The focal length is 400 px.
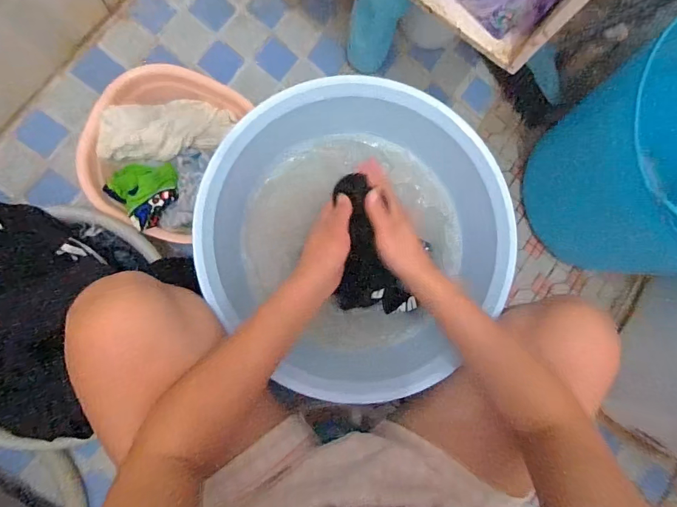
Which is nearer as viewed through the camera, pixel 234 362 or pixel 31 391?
pixel 234 362

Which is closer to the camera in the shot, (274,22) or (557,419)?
(557,419)

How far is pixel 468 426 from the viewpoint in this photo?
0.495m

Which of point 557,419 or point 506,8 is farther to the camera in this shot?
point 506,8

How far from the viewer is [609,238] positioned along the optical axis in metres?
0.894

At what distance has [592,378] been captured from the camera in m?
0.401

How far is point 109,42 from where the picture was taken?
752 mm

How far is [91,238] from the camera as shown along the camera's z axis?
0.602m

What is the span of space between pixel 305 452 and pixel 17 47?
75.0 cm

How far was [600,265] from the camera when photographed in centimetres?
92.6

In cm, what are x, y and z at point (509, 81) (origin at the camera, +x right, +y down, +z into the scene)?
(37.6, -37.6, 84.6)

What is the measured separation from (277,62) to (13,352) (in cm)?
66.6

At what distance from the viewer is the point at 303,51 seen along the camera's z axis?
80.9cm

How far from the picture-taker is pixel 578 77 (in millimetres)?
767

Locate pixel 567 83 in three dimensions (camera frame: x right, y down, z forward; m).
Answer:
(0.467, -0.346, 0.780)

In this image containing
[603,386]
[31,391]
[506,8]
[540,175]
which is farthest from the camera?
[540,175]

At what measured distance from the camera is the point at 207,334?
1.364 ft

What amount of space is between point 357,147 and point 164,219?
1.108 ft

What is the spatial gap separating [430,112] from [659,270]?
67.1 cm

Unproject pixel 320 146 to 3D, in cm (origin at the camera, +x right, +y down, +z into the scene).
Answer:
(-2.5, -15.9, 59.1)

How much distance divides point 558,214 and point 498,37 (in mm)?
637

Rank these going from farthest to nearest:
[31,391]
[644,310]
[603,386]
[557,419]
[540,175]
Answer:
[540,175]
[644,310]
[31,391]
[603,386]
[557,419]

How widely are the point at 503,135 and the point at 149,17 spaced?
0.750 metres
